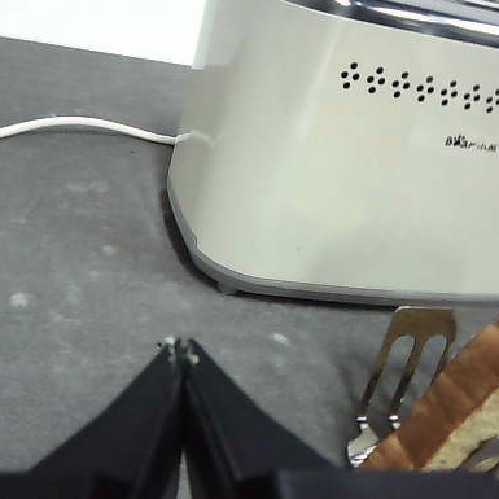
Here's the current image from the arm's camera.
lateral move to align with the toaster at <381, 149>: Right 10 cm.
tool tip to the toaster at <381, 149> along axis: 18 cm.
